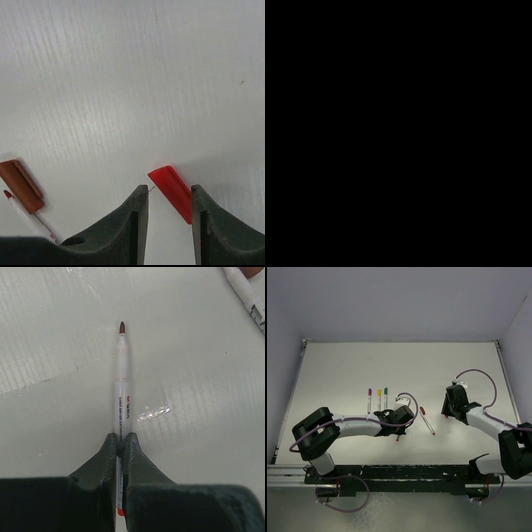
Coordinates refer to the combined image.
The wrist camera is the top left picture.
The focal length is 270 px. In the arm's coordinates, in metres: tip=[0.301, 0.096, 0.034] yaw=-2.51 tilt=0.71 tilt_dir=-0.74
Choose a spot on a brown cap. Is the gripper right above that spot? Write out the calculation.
Brown cap: at (17, 186)
Where the gripper would land: (173, 183)
Error right in the image: about -0.106 m
Error up in the image: about -0.006 m
Image right, in the arm's axes = (cos(yaw), sin(yaw)) = (cos(-2.51), sin(-2.51)) = (-0.807, -0.590)
Image up, in the arm's axes = (-sin(yaw), cos(yaw)) = (0.590, -0.807)
Move = error right * image right + error up * image up = -0.106 * (-0.807, -0.590) + (-0.006) * (0.590, -0.807) = (0.082, 0.067) m
Target = tip + move = (0.301, 0.096) + (0.082, 0.067) = (0.383, 0.163) m
Length of the move = sqrt(0.082^2 + 0.067^2) = 0.106 m
Lined up (within 0.02 m)? 0.106 >= 0.02, so no
